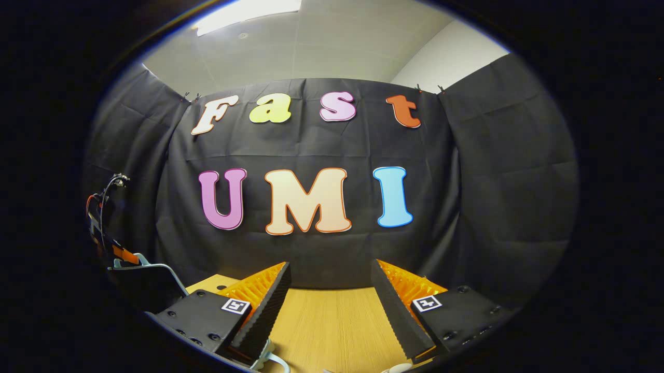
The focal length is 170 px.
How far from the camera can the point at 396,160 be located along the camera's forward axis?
2.501 ft

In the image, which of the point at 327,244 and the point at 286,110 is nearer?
the point at 327,244

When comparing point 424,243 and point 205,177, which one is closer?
point 205,177

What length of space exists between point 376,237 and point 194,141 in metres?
1.132

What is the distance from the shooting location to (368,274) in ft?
2.180

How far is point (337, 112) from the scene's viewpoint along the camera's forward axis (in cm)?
77.9

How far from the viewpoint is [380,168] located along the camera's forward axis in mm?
748

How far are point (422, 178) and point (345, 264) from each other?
0.599 meters

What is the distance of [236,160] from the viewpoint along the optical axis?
675 mm

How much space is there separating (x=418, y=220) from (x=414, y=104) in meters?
0.806

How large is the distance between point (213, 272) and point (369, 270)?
0.804 m

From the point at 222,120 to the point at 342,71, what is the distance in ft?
6.024

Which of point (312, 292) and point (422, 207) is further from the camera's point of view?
point (422, 207)

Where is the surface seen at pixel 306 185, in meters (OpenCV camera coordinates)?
(-0.107, -0.025, 0.697)

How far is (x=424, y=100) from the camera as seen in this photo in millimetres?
840

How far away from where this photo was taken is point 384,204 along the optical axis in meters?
0.720

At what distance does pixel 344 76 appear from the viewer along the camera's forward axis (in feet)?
5.843

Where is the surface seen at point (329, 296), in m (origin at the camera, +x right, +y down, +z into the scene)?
(-0.011, 0.538, 0.606)

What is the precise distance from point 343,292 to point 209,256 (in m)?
0.692

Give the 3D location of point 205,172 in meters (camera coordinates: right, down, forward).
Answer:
(-0.628, -0.104, 0.639)

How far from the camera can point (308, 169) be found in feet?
2.329
